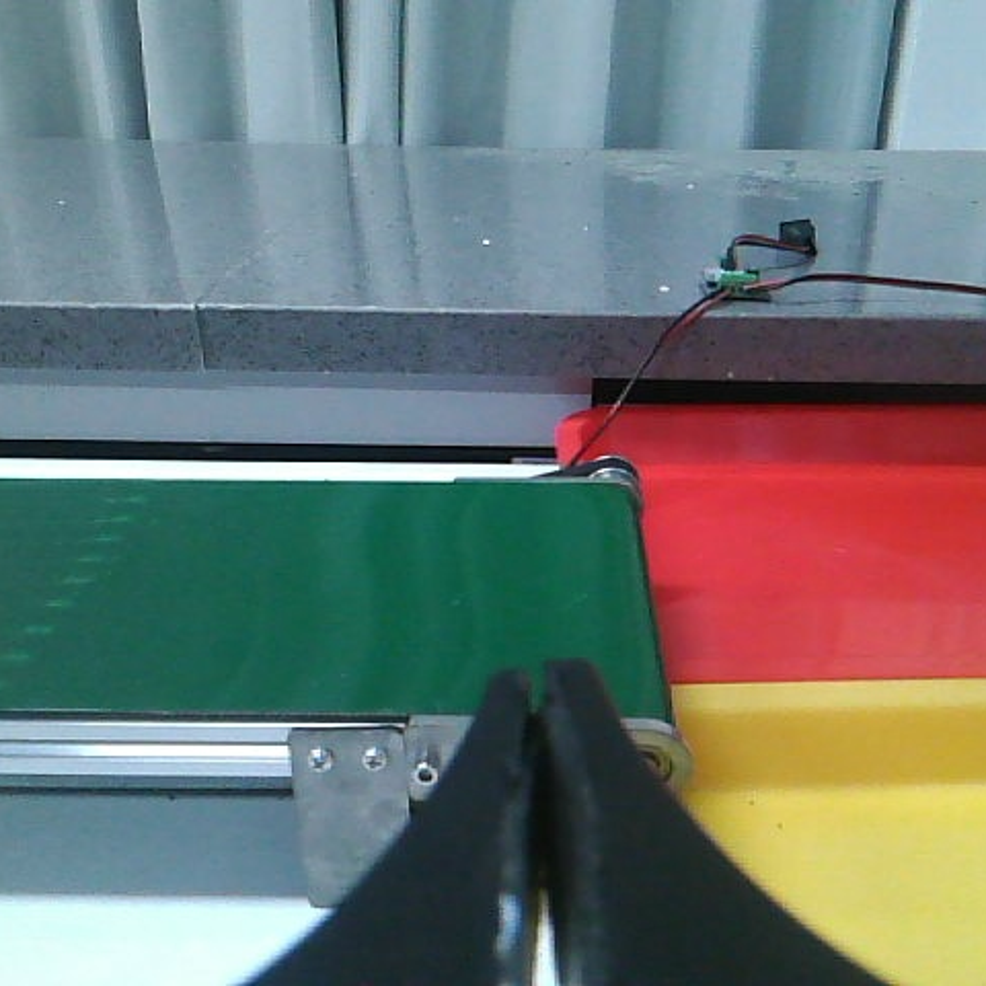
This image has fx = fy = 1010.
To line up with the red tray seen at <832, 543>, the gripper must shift right.
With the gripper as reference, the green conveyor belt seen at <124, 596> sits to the left.
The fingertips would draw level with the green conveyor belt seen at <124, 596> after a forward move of 210 millimetres.
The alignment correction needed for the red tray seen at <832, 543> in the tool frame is 147 millimetres right and 145 millimetres down.
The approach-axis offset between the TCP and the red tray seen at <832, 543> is 373 millimetres.
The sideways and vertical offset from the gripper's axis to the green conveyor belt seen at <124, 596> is 143 millimetres left and 91 millimetres down.
